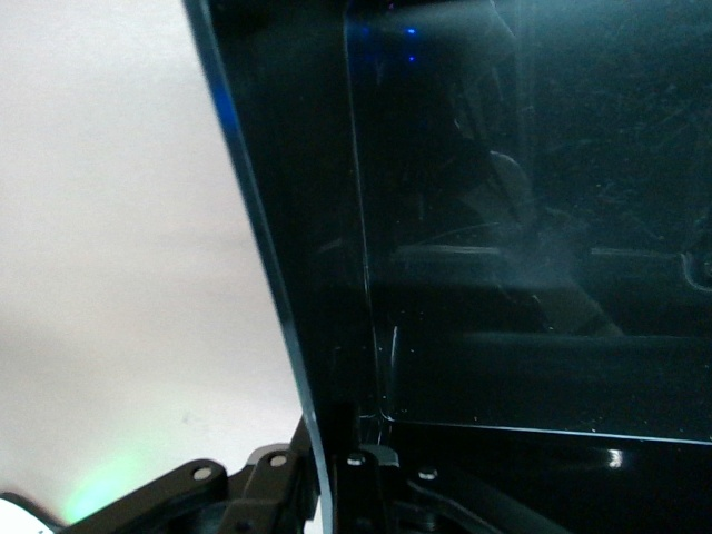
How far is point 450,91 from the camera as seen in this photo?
0.18m

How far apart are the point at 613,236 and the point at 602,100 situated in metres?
0.06

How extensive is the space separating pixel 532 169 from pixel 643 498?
0.565ft

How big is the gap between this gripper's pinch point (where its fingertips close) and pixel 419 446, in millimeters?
103

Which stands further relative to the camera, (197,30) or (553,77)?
(553,77)

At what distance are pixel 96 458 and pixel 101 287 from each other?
26.4cm

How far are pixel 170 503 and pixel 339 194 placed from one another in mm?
115

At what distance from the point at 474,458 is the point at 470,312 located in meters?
0.09

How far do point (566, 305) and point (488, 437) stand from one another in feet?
0.30

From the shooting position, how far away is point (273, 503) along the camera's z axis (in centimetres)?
9.3

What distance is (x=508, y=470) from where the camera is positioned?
232 mm

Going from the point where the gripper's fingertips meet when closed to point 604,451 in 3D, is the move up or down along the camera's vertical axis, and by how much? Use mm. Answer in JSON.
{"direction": "down", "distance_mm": 38}

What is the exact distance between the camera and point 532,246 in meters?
0.20

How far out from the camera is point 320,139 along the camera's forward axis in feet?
0.48

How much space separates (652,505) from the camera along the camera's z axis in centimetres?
20.8

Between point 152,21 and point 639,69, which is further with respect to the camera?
point 152,21

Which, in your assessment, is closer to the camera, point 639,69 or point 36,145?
point 639,69

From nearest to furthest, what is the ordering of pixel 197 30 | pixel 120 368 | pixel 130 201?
pixel 197 30 → pixel 130 201 → pixel 120 368

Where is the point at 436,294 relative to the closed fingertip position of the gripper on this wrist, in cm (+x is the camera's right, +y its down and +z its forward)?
(5.0, -4.7, 5.6)

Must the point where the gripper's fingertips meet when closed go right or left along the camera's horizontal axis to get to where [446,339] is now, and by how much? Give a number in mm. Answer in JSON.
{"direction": "right", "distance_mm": 58}

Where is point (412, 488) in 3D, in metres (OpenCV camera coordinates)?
(0.013, 0.055, 0.108)

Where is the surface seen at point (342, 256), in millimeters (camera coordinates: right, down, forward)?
(-7, -5, 170)

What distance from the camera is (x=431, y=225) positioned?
0.20 metres

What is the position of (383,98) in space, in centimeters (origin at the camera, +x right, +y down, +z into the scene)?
(1.0, -7.2, 18.2)

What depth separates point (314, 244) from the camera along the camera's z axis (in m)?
0.14

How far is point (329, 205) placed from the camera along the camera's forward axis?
0.511 ft

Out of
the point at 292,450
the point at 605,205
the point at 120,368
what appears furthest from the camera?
the point at 120,368
